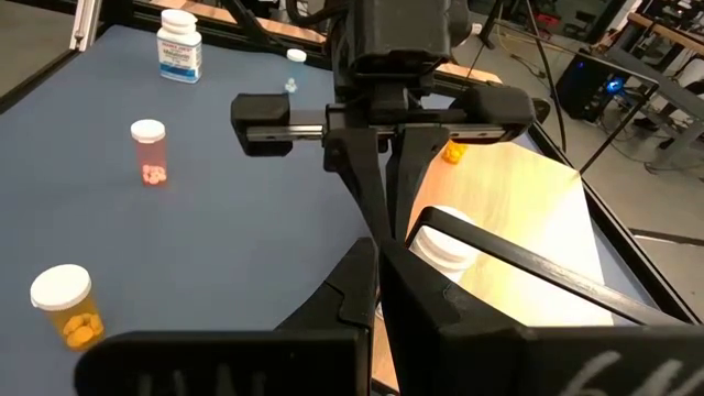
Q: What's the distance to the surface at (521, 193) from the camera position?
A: 41.4 centimeters
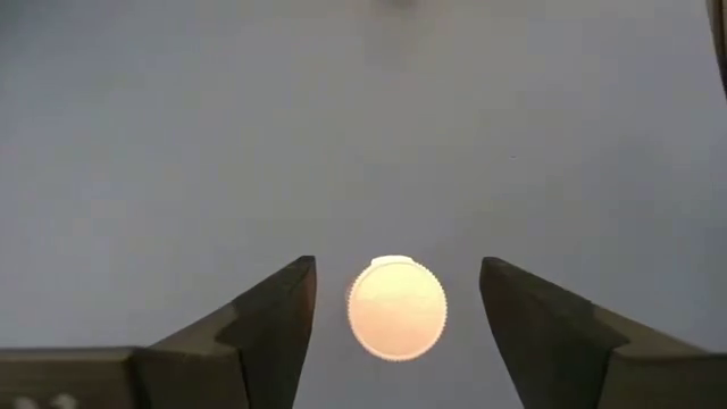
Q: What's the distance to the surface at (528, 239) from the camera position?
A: 17.0 centimeters
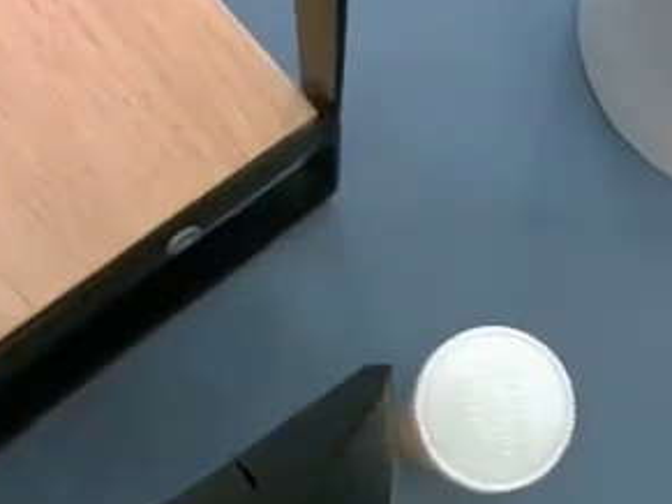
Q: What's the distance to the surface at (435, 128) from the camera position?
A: 19.4 centimeters
